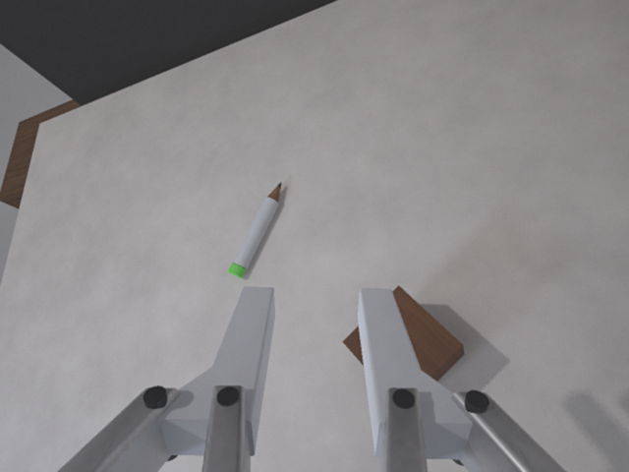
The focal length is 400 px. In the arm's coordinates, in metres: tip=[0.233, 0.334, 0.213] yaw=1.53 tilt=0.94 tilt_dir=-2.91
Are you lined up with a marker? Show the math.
Marker: pixel (256, 233)
Spot straight below the gripper: (396, 355)
Offset right in the picture ≈ -0.130 m
Offset up in the picture ≈ 0.118 m
Picture right, in the arm's axes = (cos(yaw), sin(yaw)) = (cos(1.53), sin(1.53)) = (0.041, 0.999)
Picture up, in the arm's axes = (-sin(yaw), cos(yaw)) = (-0.999, 0.041)
Move = offset right × picture right + offset up × picture up = -0.130 × (0.041, 0.999) + 0.118 × (-0.999, 0.041) = (-0.123, -0.125) m
New position = tip + move = (0.233, 0.334) + (-0.123, -0.125) = (0.110, 0.209) m
Distance to move = √((-0.123)² + (-0.125)²) = 0.175 m
Lined up (within 0.02 m)? 0.175 ≥ 0.02, so no
